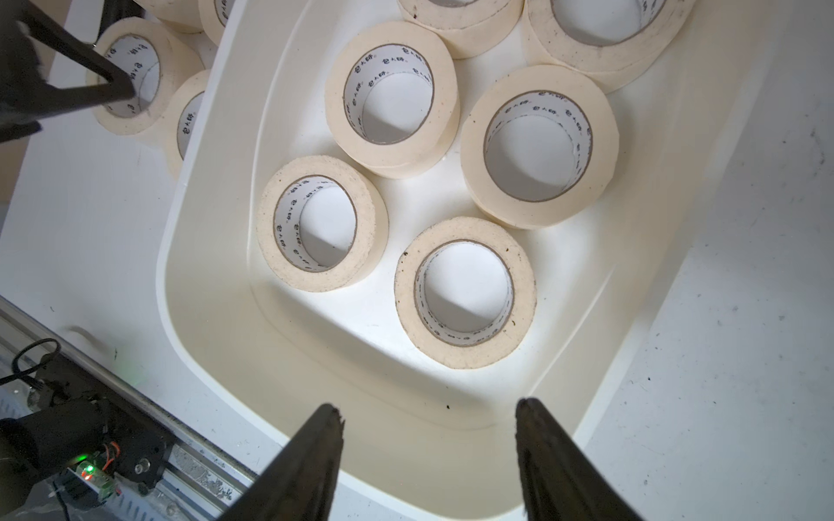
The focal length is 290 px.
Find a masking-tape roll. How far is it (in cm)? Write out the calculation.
Pixel: (548, 91)
Opposite edges: (505, 76), (571, 215)
Size in the image = sqrt((571 - 505)**2 + (215 - 76)**2) = 154 px
Physical size ~ 11.4 cm
Depth = focal length * physical size / size in the image = 290 * 11.4 / 154 = 21.5 cm
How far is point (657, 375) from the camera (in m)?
0.245
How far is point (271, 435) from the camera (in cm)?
21.0
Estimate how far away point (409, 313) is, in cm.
24.3
